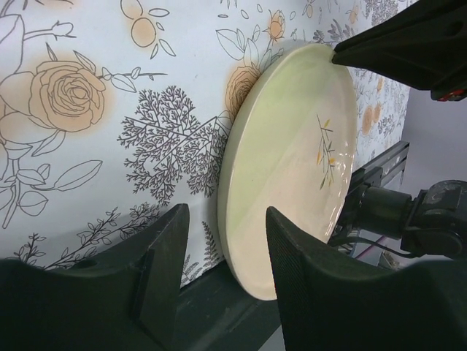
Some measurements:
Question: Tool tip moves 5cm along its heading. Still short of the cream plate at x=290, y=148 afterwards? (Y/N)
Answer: Y.

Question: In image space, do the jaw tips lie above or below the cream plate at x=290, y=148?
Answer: Below.

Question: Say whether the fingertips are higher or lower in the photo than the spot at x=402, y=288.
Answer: Higher.

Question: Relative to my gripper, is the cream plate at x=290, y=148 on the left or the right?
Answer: Right.

